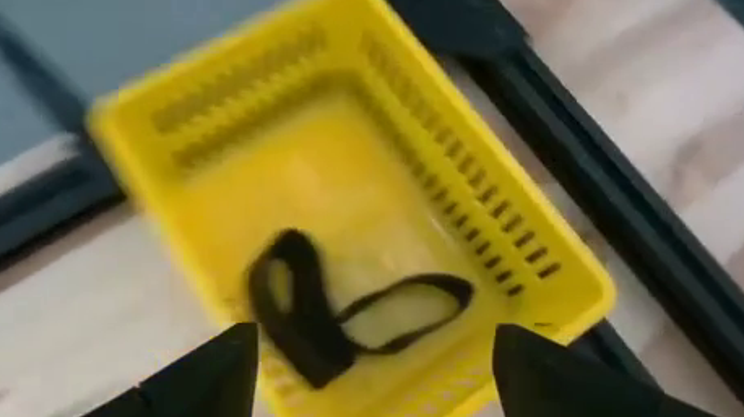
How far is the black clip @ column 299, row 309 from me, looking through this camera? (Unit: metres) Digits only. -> 0.20
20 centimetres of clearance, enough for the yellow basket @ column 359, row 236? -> Yes
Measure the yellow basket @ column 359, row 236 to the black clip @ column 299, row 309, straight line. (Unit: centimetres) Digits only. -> 5
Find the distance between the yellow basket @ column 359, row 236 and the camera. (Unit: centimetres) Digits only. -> 23
